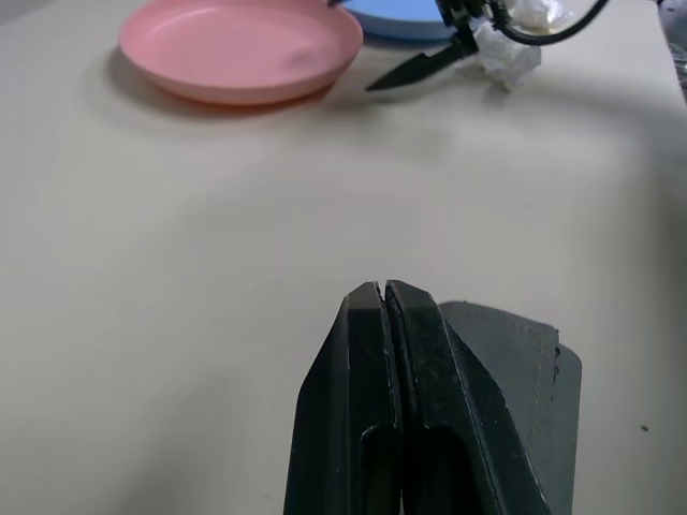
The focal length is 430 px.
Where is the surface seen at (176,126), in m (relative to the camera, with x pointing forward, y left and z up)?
(0.289, 0.115, 0.092)

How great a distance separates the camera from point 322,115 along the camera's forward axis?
30.4cm

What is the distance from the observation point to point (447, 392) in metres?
0.06

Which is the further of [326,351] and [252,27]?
[252,27]

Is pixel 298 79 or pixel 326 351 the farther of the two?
pixel 298 79

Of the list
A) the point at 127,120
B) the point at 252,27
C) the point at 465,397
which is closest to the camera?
the point at 465,397

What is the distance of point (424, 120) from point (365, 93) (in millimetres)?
53

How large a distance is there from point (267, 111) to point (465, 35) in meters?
0.15

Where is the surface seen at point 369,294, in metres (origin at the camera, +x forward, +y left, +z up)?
(0.083, -0.005, -0.007)

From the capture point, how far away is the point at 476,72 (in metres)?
0.35

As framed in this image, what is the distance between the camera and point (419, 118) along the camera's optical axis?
307 mm

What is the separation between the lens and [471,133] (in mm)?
298

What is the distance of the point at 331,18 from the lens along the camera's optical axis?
14.77 inches

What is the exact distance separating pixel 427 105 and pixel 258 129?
127 mm

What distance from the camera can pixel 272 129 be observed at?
291mm

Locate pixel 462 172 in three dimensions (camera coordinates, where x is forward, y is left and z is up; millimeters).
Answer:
(270, -74, 56)

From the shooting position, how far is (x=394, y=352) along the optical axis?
7.1cm

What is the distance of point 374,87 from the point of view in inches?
12.72

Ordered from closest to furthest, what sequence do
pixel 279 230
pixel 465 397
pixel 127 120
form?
1. pixel 465 397
2. pixel 279 230
3. pixel 127 120

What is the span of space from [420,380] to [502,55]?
0.34m

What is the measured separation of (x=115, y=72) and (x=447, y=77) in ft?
0.87

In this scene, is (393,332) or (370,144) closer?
(393,332)

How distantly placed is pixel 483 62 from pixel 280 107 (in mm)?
174
